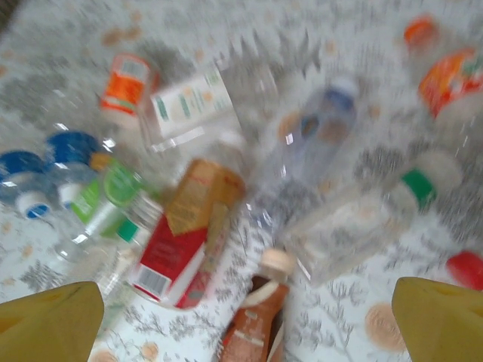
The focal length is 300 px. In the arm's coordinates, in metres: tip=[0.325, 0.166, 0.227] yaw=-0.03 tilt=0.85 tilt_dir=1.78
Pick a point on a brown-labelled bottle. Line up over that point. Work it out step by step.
Brown-labelled bottle: at (252, 338)
Spot straight below the gripper: (302, 297)
Offset right in the image ~ -0.039 m
Offset up in the image ~ -0.032 m
Image right, in the arm's axes = (cos(yaw), sin(yaw)) = (cos(-0.03), sin(-0.03)) = (1.000, -0.030)
Image up, in the arm's axes = (-sin(yaw), cos(yaw)) = (0.030, 1.000)
Move = offset right * image right + offset up * image up = -0.039 * (1.000, -0.030) + (-0.032) * (0.030, 1.000) = (-0.040, -0.031) m
Goal = tip + move = (0.325, 0.166) + (-0.040, -0.031) = (0.285, 0.135) m
Length of the move = sqrt((-0.040)**2 + (-0.031)**2) = 0.051 m
Lined up before moving (within 0.02 m)? 0.051 >= 0.02, so no
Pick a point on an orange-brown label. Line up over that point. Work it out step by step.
Orange-brown label: at (455, 77)
Spot straight below the gripper: (302, 297)
Offset right in the image ~ 0.157 m
Offset up in the image ~ 0.180 m
Image right, in the arm's axes = (cos(yaw), sin(yaw)) = (cos(-0.03), sin(-0.03)) = (1.000, -0.030)
Image up, in the arm's axes = (-sin(yaw), cos(yaw)) = (0.030, 1.000)
Move = offset right * image right + offset up * image up = 0.157 * (1.000, -0.030) + 0.180 * (0.030, 1.000) = (0.162, 0.175) m
Goal = tip + move = (0.325, 0.166) + (0.162, 0.175) = (0.487, 0.341) m
Length of the move = sqrt(0.162**2 + 0.175**2) = 0.238 m
Lined up before moving (within 0.02 m)? 0.238 >= 0.02, so no
